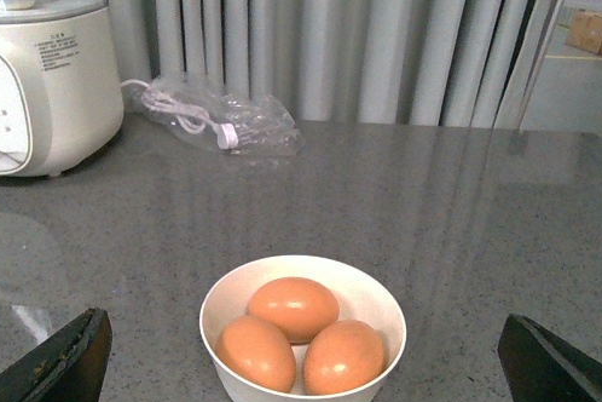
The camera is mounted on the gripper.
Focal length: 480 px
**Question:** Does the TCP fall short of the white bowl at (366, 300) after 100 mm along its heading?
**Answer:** yes

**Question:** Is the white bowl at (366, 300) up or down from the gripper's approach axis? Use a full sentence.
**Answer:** To aim directly at the white bowl at (366, 300), the end effector must shift, in its own frame, down.

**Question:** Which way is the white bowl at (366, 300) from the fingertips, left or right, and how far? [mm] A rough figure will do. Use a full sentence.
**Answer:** The side-to-side move that centers the gripper on the white bowl at (366, 300) is 61 mm right.

